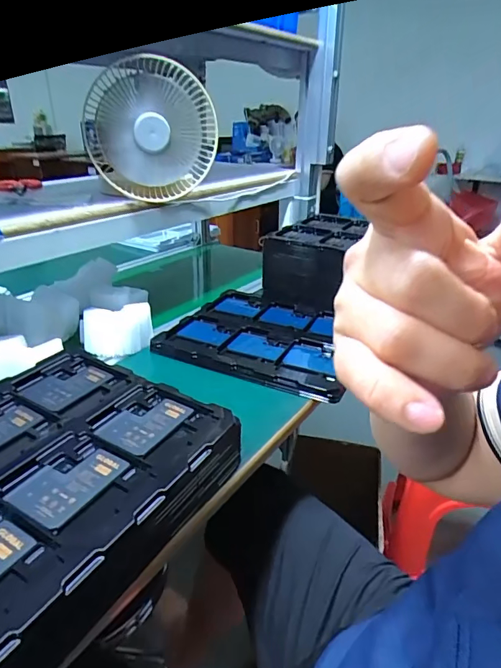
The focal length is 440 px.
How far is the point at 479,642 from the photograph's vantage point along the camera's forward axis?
201 millimetres

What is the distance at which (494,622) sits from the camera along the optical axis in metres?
0.204

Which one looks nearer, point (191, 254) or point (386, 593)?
point (386, 593)

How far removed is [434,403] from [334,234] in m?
0.836

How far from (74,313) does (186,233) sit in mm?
604

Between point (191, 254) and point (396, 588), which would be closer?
point (396, 588)

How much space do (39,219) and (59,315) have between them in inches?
8.34

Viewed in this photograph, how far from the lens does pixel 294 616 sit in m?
0.486

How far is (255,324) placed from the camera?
2.641 feet

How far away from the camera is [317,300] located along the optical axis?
3.301 feet

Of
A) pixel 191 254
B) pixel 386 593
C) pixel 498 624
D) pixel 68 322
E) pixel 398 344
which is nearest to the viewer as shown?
pixel 398 344

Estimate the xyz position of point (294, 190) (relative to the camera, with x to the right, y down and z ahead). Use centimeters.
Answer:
(10.6, -34.5, 105.5)

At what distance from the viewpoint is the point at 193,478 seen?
0.420m

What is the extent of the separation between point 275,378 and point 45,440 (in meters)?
0.315

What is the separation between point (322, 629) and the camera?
460 mm

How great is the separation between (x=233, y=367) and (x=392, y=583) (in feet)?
1.122

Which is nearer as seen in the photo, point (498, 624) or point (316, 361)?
point (498, 624)

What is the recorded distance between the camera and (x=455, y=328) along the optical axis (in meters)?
0.142

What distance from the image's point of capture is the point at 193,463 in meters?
0.422

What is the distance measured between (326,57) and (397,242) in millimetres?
768

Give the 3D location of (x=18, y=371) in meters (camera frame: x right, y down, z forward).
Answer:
(-0.297, 0.047, 0.563)

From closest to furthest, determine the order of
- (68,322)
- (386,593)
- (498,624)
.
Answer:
1. (498,624)
2. (386,593)
3. (68,322)

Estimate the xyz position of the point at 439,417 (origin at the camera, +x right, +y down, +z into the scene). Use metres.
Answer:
(0.056, 0.025, 0.131)
